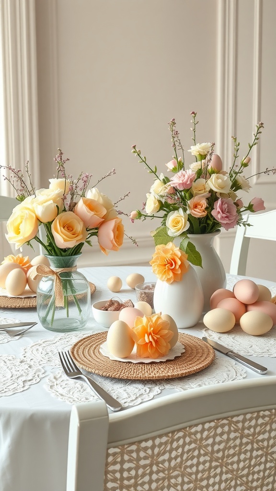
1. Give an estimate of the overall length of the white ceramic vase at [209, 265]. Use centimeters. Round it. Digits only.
22
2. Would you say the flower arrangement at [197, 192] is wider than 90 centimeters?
No.
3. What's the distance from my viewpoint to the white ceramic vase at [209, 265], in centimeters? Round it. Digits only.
228
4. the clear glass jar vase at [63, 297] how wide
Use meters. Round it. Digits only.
0.15
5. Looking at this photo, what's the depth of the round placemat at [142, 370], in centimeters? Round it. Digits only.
181
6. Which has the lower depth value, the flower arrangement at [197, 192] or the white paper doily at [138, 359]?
white paper doily
